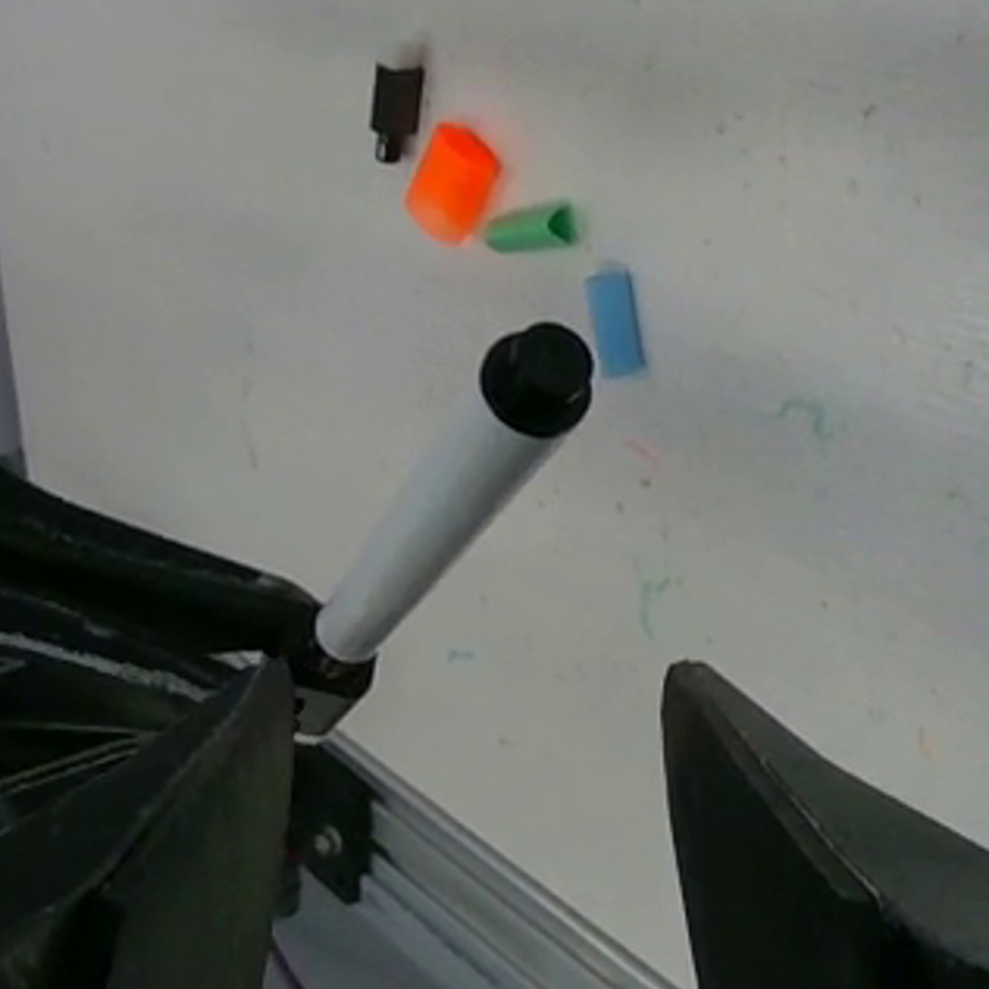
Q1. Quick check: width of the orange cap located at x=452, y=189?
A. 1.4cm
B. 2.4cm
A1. B.

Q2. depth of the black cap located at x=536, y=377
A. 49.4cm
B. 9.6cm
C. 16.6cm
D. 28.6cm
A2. B.

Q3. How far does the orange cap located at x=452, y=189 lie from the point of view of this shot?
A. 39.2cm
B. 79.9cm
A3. A.

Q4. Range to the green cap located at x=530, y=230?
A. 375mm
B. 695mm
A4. A.

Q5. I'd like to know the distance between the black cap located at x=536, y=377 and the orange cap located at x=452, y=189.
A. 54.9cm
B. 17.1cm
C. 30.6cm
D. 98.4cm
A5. C.

